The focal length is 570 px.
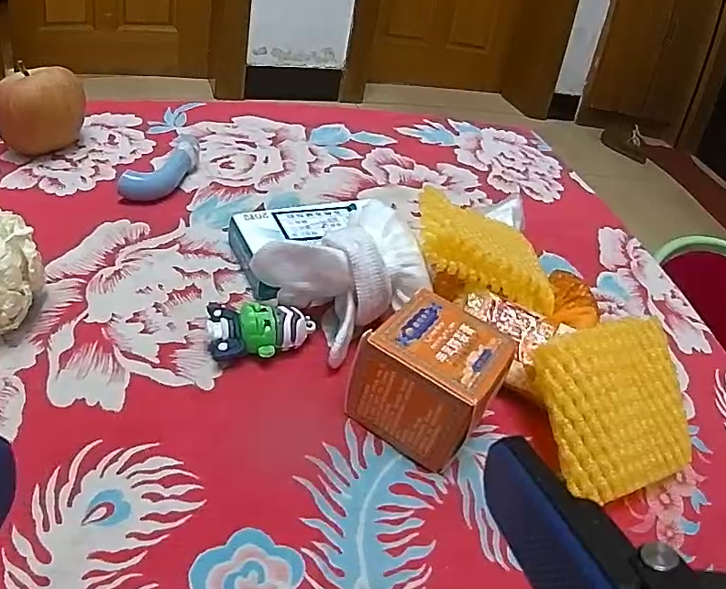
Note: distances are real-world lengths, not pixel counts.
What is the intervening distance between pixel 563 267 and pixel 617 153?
2.220 metres

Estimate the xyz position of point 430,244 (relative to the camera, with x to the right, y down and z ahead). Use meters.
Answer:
(0.031, -0.023, 0.259)

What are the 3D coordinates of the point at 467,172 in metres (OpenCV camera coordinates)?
(0.086, -0.096, 0.442)

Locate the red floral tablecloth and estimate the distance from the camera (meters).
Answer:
(169, 587), 0.159 meters

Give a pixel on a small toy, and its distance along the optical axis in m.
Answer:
(260, 331), 0.238 m

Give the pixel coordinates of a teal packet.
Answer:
[269,230]

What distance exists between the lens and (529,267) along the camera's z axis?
280 mm

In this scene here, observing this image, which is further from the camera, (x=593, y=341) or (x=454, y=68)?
(x=454, y=68)

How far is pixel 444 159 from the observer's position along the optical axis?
0.453 meters

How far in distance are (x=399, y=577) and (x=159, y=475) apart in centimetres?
9.5

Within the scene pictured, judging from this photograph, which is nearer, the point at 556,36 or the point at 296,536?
the point at 296,536

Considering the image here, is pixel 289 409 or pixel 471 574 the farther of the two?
pixel 289 409

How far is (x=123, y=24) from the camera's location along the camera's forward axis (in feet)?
5.723

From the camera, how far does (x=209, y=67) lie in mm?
1860

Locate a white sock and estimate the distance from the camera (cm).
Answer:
(352, 267), 24.5 cm

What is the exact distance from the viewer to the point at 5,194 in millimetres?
304

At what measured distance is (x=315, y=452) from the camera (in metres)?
0.217

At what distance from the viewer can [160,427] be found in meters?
0.208

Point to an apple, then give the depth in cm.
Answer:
[38,109], 31.4 cm

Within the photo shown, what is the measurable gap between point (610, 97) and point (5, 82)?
8.636 ft

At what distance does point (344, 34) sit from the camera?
1.831 metres

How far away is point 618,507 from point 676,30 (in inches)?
109.22

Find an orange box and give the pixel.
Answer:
[430,376]
